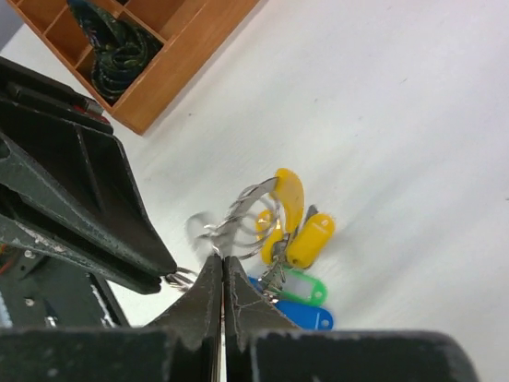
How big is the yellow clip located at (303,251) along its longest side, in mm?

48 mm.

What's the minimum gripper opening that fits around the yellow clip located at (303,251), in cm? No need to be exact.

2 cm.

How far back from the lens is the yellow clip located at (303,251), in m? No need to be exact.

0.28 m.

